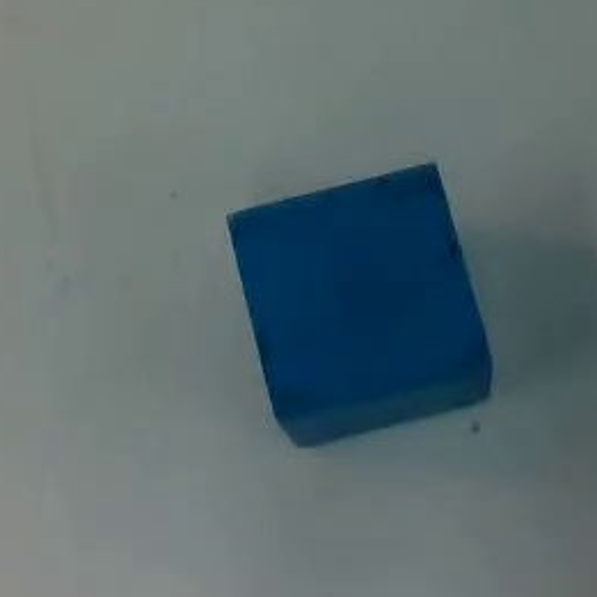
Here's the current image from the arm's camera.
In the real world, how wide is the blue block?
About 4.8 cm
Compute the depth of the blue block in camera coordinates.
About 30.3 cm
